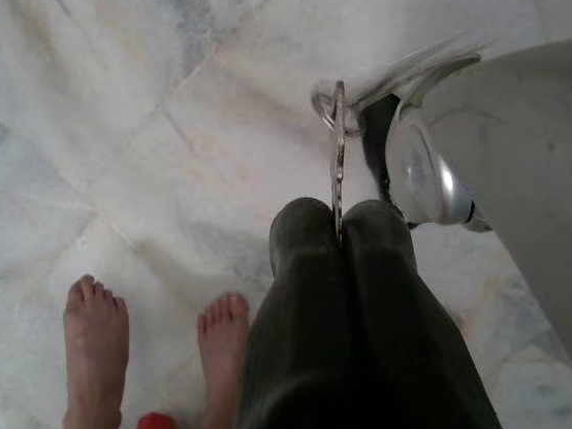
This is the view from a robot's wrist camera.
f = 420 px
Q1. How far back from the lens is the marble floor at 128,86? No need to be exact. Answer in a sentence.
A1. The camera is 0.63m from the marble floor at 128,86.

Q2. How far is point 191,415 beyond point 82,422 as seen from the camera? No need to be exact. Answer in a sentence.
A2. The gap is 0.18m.

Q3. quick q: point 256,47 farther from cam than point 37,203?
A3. no

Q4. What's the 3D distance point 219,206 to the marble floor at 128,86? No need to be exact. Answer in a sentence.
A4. That's roughly 0.22m.

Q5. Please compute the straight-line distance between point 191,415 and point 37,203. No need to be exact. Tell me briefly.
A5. Roughly 0.45m.

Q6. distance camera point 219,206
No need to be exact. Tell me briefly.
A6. Around 0.65m.

